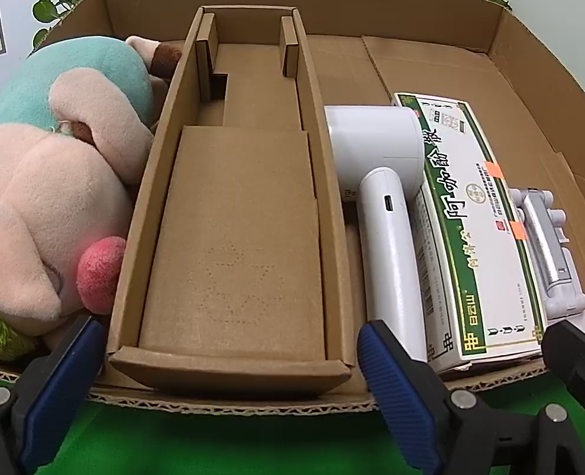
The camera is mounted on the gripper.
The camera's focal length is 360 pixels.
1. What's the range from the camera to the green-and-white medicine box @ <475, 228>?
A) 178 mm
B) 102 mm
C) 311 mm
A
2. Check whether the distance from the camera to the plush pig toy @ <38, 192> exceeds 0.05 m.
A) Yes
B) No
A
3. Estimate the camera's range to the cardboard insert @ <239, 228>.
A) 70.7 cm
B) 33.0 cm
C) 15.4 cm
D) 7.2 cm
C
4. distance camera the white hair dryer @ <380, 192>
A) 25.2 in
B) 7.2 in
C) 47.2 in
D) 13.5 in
B
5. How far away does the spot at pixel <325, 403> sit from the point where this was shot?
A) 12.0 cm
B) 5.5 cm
A
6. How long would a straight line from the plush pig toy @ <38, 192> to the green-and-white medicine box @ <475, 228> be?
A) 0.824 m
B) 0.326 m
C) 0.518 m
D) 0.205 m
D
